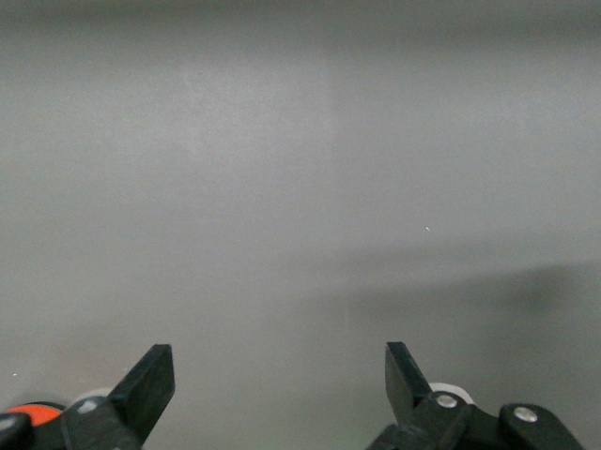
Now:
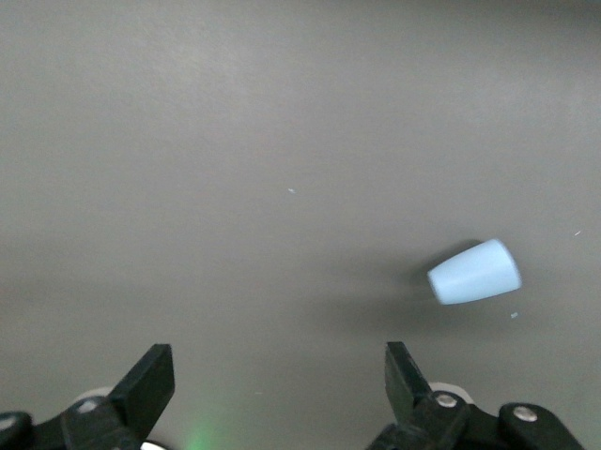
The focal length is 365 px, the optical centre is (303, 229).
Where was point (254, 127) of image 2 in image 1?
[386, 175]
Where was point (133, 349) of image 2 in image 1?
[288, 403]
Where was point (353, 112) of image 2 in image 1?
[476, 147]
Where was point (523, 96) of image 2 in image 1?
out of view
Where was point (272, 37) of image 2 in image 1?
[395, 91]
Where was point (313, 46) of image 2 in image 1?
[433, 94]
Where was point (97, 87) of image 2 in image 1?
[236, 162]
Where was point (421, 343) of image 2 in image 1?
[565, 353]
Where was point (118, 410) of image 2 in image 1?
on the gripper
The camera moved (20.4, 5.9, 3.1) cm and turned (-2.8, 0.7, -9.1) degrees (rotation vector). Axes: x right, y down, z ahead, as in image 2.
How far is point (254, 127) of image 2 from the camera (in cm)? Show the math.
Match in image 1: (386, 175)
Lens distortion: small
With the camera's turn undone = (386, 175) rotated by (2.8, -0.7, 9.1) degrees = (391, 170)
Shift in x = 391 - 254 = 137 px
Pixels from centre = 391 - 303 = 88 px
Depth = (focal length * move right - pixels from centre * move ahead) / shift = (365 * 20.4 - 88 * 3.1) / 137 = (7446 - 272.8) / 137 = 7173.2 / 137 = 52.4 cm
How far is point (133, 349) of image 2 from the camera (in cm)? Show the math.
Match in image 1: (288, 403)
Lens distortion: small
With the camera's turn undone = (288, 403) rotated by (2.8, -0.7, 9.1) degrees = (259, 377)
Shift in x = 259 - 133 = 126 px
Pixels from centre = 259 - 303 = -44 px
Depth = (focal length * move right - pixels from centre * move ahead) / shift = (365 * 20.4 - (-44) * 3.1) / 126 = (7446 - (-136.4)) / 126 = 7582.4 / 126 = 60.2 cm
